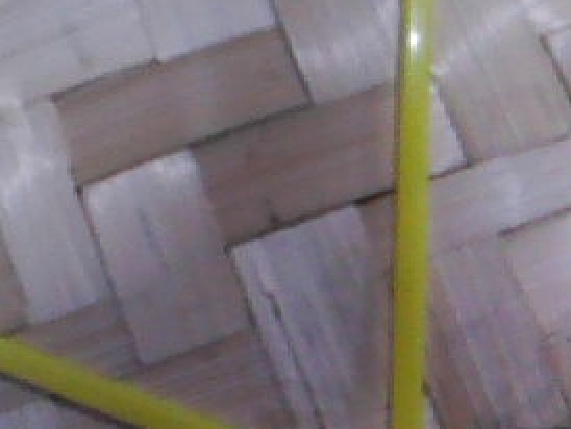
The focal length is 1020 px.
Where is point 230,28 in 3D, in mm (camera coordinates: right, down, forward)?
(-7, -24, 137)

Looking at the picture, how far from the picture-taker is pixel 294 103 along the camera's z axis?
0.13m

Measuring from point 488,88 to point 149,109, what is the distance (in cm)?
4.4

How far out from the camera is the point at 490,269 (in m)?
0.13

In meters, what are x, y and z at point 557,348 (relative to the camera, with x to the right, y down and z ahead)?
(0.034, 0.017, 0.127)

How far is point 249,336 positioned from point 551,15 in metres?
0.06

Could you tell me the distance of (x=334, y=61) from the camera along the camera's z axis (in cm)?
13.5

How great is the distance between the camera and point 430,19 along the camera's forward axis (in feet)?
0.45

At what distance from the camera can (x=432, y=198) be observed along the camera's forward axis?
13.1 centimetres

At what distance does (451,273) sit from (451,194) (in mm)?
10

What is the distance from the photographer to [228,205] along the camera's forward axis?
13.2 cm

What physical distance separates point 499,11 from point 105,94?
0.05 meters

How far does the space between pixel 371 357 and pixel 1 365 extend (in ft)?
0.15

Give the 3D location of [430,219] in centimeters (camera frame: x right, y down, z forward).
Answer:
(1.8, 0.1, 13.0)

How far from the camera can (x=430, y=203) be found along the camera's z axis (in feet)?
0.43

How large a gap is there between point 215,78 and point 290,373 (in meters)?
0.04

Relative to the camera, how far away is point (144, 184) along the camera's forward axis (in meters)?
0.13

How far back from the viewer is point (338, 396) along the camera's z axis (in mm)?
126
